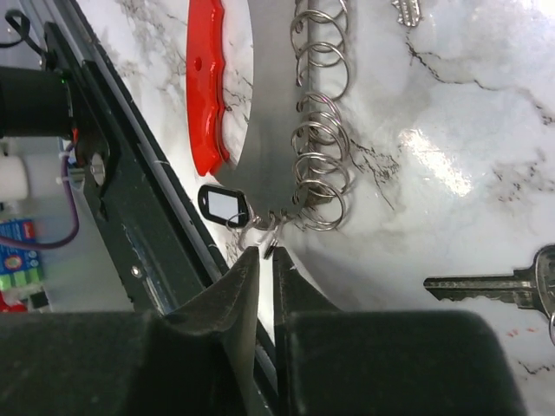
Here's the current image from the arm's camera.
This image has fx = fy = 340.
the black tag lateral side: left
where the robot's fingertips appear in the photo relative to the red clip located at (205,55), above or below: below
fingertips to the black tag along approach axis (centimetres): 4.8
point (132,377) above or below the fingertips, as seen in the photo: below
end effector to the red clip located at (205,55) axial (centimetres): 9.5
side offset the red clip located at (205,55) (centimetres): 3.2 left
